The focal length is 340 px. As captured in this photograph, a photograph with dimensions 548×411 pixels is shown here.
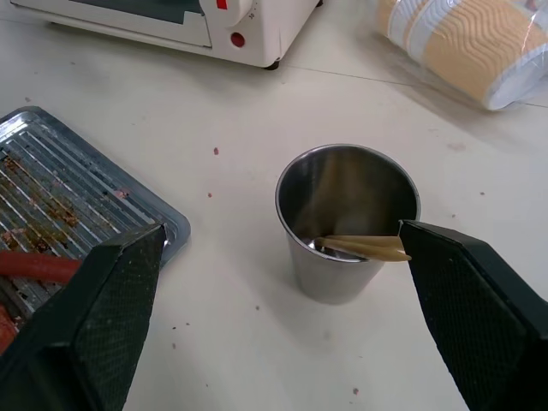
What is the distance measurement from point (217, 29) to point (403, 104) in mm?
178

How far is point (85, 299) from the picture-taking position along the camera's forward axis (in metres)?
0.061

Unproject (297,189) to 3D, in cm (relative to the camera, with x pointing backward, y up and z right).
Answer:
(-17.8, 0.7, 1.6)

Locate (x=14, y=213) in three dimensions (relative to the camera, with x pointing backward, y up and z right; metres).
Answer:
(-0.261, -0.008, -0.195)

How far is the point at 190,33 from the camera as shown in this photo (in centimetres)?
29.8

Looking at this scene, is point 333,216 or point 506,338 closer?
point 506,338

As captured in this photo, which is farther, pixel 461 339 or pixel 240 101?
pixel 240 101

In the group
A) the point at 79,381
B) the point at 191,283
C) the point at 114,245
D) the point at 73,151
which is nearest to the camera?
the point at 79,381

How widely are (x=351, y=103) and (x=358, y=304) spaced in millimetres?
190

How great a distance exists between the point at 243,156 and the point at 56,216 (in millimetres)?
153

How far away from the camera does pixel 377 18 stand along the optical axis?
1.033ft

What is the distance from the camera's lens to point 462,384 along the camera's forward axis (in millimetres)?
72

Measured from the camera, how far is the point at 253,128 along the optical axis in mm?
308

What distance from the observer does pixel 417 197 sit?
153 millimetres

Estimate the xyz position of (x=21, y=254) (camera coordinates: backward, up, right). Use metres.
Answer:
(-0.228, -0.035, -0.166)

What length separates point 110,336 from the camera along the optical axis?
0.066 meters

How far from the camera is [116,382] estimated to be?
68mm

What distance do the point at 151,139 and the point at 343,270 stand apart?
0.752 feet

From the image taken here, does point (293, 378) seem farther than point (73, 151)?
No

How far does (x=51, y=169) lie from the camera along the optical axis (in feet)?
0.932

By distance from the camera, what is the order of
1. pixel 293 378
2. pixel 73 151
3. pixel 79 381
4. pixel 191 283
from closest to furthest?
pixel 79 381 → pixel 293 378 → pixel 191 283 → pixel 73 151

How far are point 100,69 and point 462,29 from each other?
0.353 m

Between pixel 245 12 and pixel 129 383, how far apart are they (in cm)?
26.3
